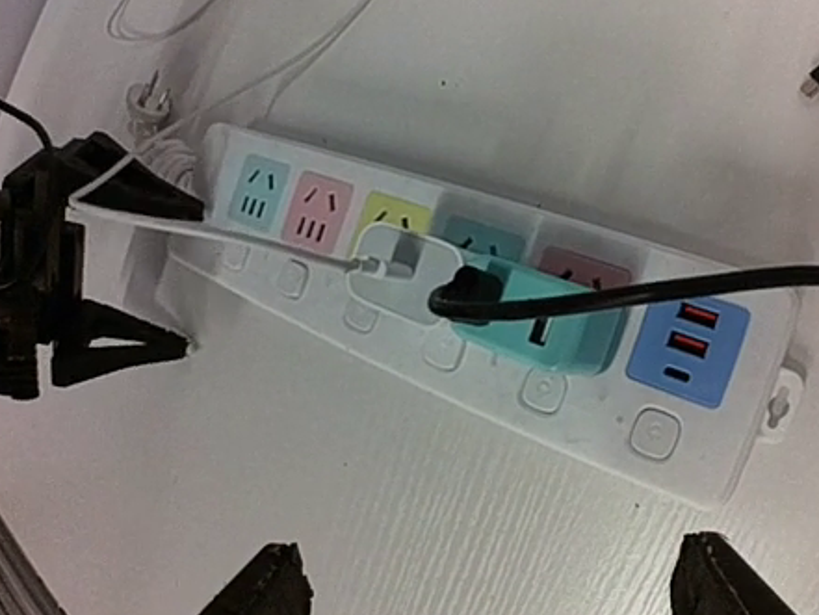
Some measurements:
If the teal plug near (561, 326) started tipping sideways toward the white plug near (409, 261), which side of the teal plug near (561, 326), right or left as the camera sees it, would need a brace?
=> left
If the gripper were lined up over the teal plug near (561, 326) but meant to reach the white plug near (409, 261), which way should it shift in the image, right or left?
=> left
